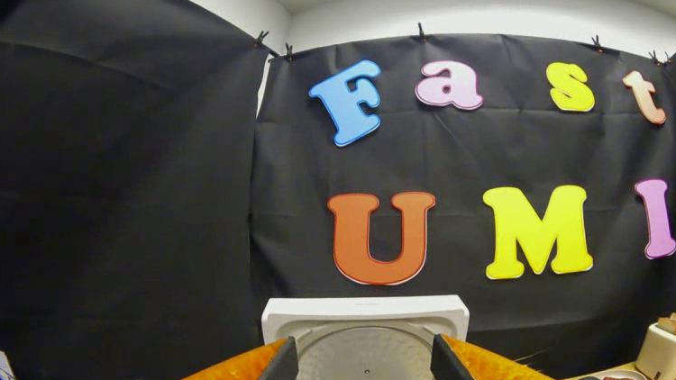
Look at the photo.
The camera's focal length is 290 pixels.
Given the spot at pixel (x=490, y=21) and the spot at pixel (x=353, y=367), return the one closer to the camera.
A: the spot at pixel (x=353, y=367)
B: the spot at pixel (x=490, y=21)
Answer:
A
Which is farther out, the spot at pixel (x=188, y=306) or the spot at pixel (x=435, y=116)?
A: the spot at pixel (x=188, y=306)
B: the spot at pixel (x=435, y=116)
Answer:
B
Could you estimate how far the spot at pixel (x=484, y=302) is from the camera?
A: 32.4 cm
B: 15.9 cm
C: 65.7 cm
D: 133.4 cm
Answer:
C
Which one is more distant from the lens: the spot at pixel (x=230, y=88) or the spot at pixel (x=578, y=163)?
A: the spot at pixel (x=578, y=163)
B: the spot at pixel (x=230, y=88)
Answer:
B
